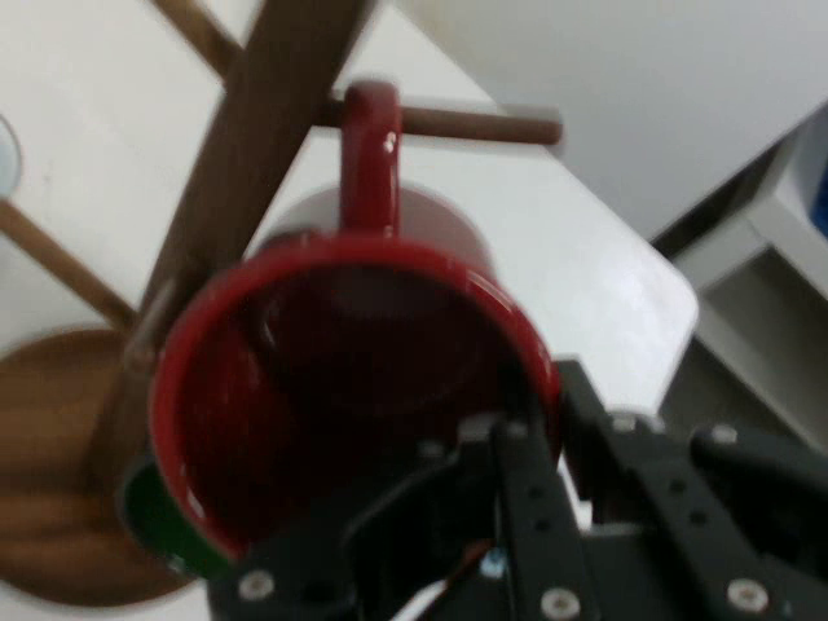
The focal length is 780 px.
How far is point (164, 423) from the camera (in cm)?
17.9
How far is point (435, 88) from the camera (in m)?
0.666
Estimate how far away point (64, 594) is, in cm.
35.1
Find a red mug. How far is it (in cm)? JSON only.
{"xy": [346, 348], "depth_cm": 24.0}
